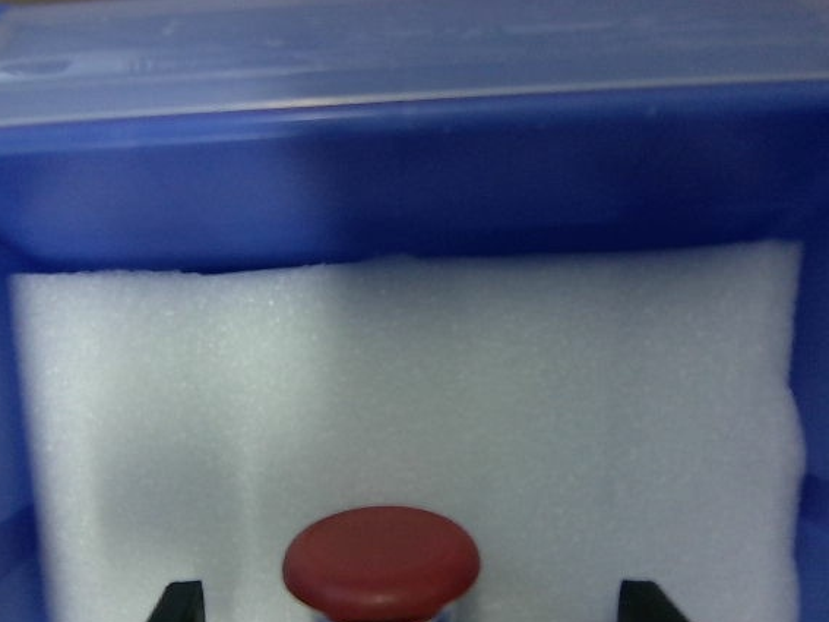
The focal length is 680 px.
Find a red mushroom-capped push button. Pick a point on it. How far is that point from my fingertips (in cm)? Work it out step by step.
Where the fingertips would meet: pixel (417, 594), depth ≈ 16.0 cm
Red mushroom-capped push button: pixel (369, 567), depth ≈ 12.5 cm
Ahead = object depth - fingertip depth = 12.5 - 16.0 = -3.5 cm
Right of the fingertips ≈ -1.2 cm
Down from the fingertips ≈ -1.8 cm
Distance = sqrt(ahead^2 + right^2 + down^2) = sqrt((-3.5)^2 + (-1.2)^2 + (-1.8)^2) = 4.1 cm
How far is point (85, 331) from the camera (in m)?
0.15
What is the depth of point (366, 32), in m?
0.12
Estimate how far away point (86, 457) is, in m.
0.15
